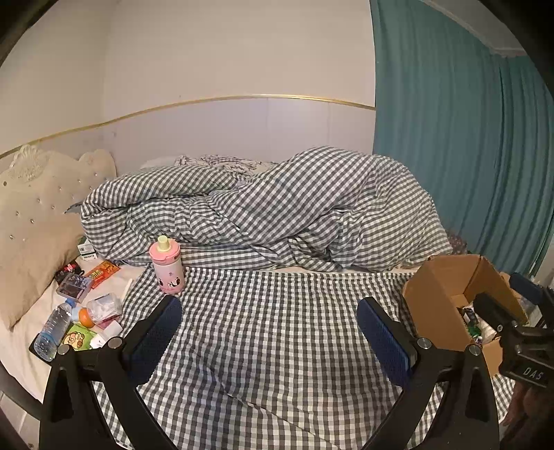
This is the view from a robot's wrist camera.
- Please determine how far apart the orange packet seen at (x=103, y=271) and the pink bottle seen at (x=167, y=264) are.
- Roughly 35.1 centimetres in a straight line.
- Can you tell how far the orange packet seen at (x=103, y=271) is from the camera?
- The orange packet seen at (x=103, y=271) sits about 58.3 centimetres away.
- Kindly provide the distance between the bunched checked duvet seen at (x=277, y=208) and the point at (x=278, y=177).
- Approximately 8.2 centimetres.
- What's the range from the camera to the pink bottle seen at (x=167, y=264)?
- That's 49.2 centimetres.
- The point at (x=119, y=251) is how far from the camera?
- Roughly 57.7 centimetres from the viewpoint.
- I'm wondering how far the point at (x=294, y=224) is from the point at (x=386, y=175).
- Looks like 35.9 centimetres.
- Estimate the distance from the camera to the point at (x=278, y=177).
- 53.2 centimetres or so.
